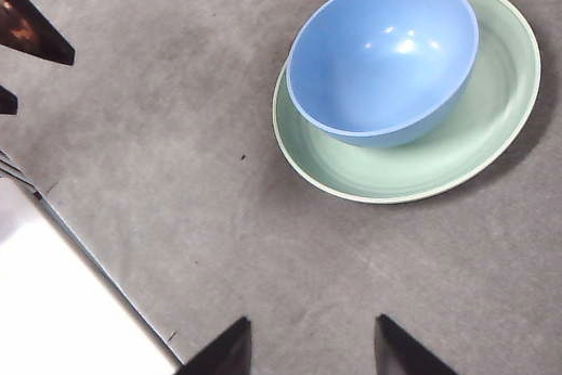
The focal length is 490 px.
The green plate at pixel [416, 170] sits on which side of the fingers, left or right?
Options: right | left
right
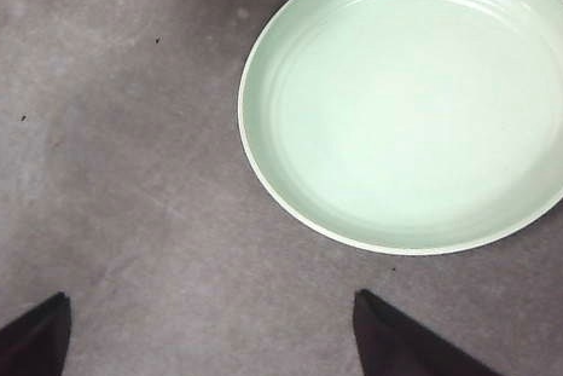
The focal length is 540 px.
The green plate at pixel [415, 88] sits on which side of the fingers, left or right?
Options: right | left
right
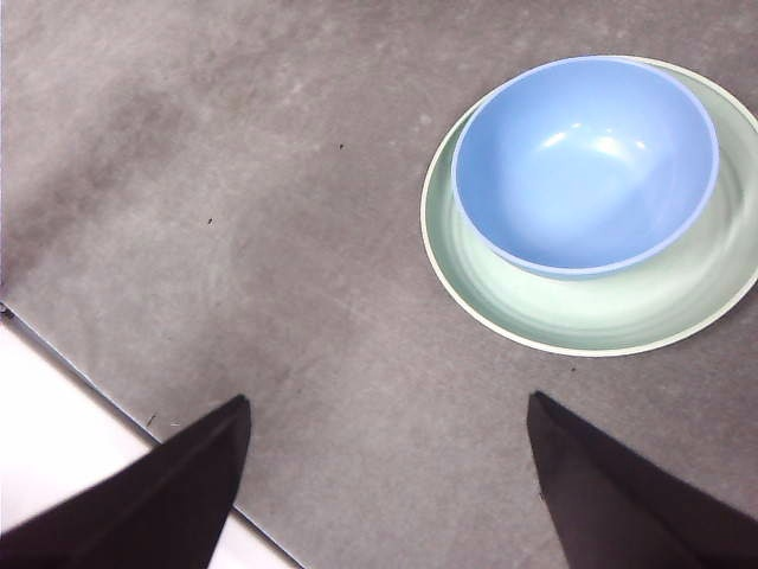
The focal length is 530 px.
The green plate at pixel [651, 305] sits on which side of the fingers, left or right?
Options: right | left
right
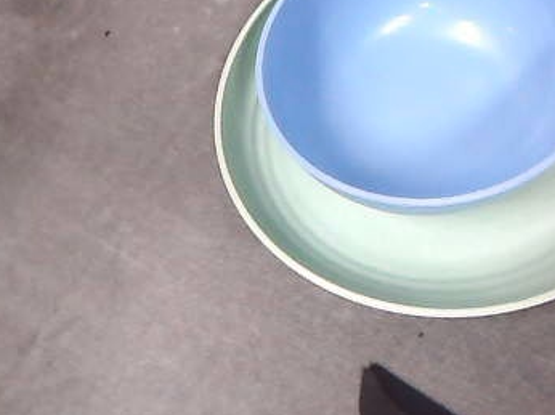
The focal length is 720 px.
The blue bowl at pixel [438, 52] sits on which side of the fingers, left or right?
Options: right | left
right
